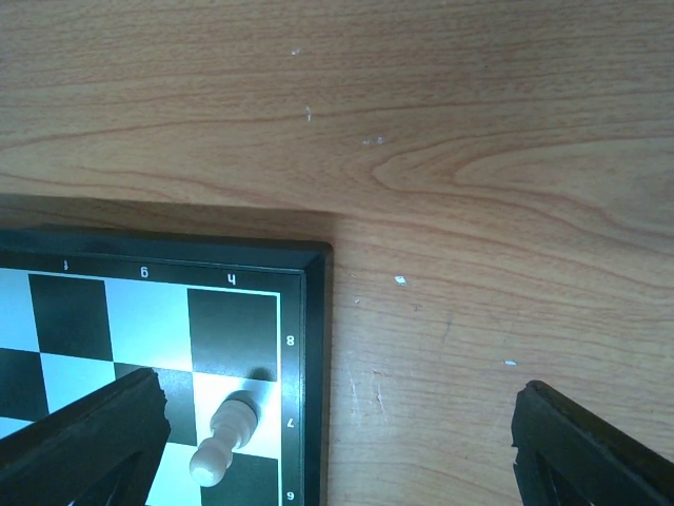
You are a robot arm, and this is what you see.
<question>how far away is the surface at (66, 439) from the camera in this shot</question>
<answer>approx. 6.1 centimetres</answer>
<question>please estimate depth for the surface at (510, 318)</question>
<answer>approx. 14.0 centimetres</answer>
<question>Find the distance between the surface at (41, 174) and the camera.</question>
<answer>approx. 15.8 centimetres</answer>
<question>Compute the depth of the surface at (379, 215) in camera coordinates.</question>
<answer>approx. 13.9 centimetres</answer>
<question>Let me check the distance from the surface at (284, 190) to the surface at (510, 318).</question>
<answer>approx. 8.9 centimetres</answer>
